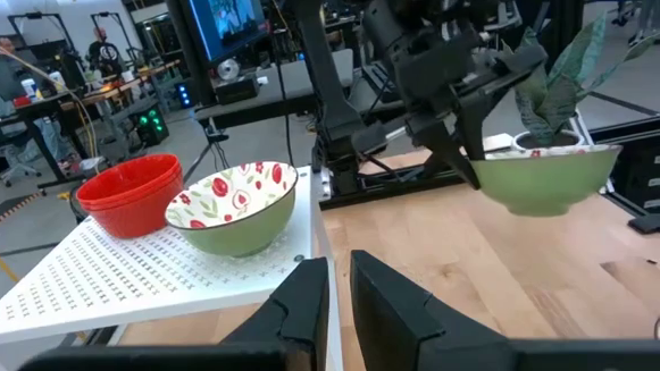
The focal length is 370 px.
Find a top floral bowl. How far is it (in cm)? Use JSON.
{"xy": [224, 195], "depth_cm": 38.2}
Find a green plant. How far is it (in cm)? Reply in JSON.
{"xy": [550, 93], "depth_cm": 50.8}
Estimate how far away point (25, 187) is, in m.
4.451
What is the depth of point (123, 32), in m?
4.946
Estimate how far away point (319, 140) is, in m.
0.655
